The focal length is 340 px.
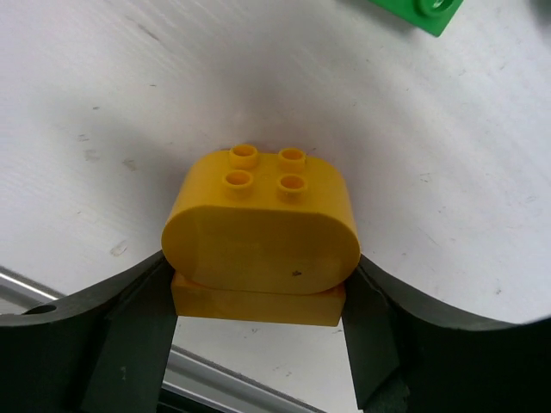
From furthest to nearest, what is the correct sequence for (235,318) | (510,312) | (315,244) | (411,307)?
(510,312)
(235,318)
(315,244)
(411,307)

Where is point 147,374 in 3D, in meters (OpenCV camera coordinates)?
(-0.039, 0.050, 0.102)

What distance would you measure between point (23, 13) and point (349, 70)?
0.106 meters

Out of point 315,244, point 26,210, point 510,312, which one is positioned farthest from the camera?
point 510,312

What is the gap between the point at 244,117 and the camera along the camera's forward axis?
0.408 ft

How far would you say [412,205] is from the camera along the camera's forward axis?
0.477 feet

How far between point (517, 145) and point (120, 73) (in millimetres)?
149

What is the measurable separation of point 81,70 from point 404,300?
127mm

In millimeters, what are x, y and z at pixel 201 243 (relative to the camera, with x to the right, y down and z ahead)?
(-23, 10, 105)

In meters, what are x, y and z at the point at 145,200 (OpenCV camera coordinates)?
(-0.058, -0.005, 0.150)

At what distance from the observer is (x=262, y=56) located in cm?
11.1

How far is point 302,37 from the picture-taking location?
0.352 feet

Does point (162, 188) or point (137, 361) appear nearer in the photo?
point (137, 361)

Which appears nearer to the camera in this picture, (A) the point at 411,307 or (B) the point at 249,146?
(A) the point at 411,307

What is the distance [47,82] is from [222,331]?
0.519 feet

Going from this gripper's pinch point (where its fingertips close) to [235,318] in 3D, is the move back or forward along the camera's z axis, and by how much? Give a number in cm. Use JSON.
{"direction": "back", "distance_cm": 1.9}

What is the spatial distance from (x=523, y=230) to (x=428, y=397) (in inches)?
4.83

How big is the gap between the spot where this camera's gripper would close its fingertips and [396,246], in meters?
0.065

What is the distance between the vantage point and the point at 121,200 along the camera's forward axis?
0.150 metres

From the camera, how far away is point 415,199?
144 millimetres

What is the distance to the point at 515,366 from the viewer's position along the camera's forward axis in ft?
0.141

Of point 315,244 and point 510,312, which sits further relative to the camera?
point 510,312

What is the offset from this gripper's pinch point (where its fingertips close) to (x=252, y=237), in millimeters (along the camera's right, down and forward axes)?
(-1, -9, -47)

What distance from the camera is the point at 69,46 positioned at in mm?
112

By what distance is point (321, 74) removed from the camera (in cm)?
11.4

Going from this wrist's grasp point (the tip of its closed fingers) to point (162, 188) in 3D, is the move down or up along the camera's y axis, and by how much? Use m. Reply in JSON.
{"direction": "up", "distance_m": 0.027}

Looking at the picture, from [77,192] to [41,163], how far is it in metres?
0.018
